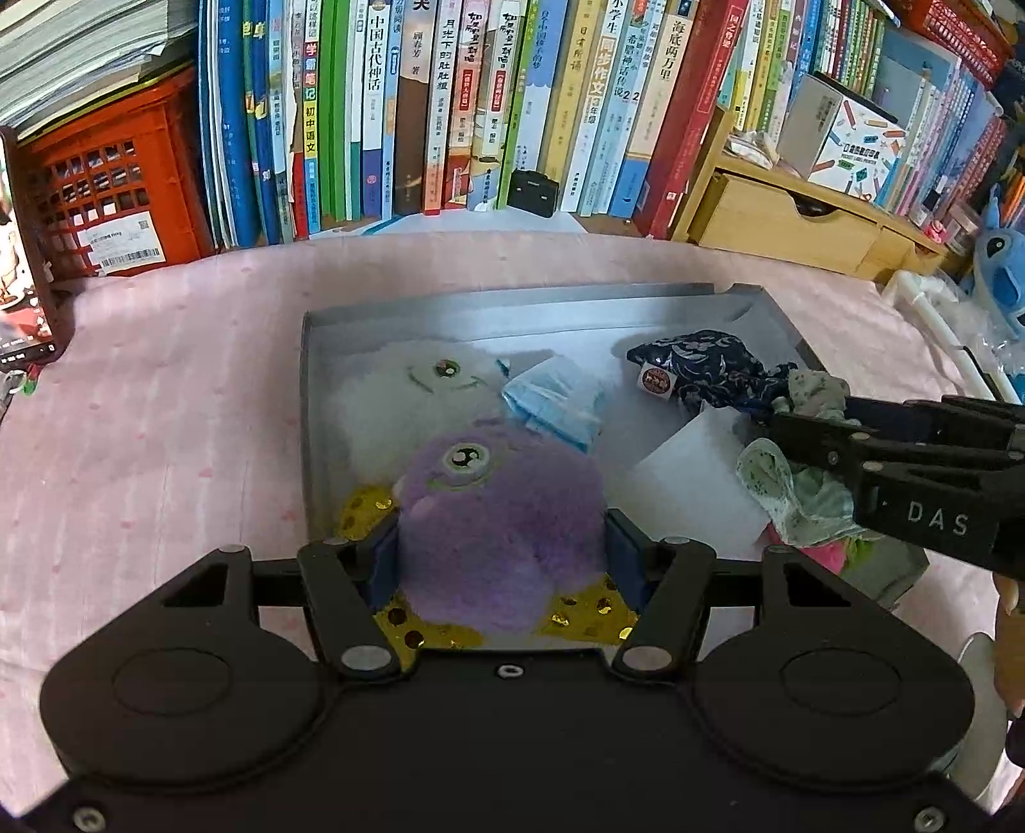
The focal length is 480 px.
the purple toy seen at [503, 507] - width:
6 cm
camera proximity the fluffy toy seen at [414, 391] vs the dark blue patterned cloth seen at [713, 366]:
The fluffy toy
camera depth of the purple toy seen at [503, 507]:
13 cm
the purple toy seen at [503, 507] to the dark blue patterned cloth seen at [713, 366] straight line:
16 cm
